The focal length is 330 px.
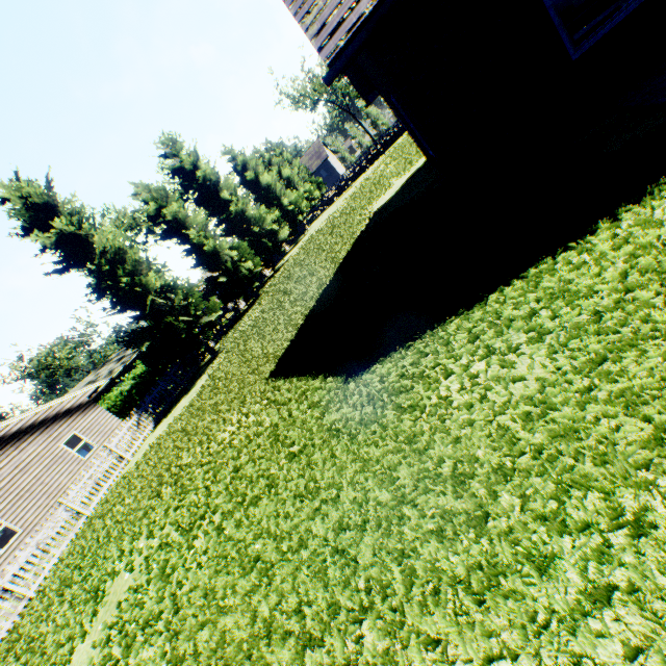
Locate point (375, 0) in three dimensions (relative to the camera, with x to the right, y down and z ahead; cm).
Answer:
(60, -473, 474)

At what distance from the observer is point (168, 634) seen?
378cm

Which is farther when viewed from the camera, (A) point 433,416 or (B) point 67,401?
(B) point 67,401

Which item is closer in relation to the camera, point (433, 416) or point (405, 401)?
point (433, 416)

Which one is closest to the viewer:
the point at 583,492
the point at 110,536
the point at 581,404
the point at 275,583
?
the point at 583,492

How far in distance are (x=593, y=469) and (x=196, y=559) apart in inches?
191

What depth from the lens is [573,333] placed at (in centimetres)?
271

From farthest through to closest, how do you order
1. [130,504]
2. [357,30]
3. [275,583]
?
[130,504] → [357,30] → [275,583]

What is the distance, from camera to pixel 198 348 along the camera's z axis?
56.1ft

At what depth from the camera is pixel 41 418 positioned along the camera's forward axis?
18828mm

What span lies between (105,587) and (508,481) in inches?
306

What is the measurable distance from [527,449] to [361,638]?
1747 millimetres

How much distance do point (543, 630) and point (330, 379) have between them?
153 inches

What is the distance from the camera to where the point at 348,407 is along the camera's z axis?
441 cm

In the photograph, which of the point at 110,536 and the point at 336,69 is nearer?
the point at 336,69

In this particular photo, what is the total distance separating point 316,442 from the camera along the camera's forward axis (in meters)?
4.38

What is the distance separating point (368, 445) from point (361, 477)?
0.33 meters

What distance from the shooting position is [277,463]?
15.5 ft

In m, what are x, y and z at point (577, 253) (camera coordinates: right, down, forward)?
(2.45, -0.80, 3.35)

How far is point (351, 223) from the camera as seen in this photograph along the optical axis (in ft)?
54.3

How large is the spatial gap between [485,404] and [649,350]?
3.77 feet

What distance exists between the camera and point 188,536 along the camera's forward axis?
5.18 m

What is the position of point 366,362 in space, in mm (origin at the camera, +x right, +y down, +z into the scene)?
(494, 433, 4863)
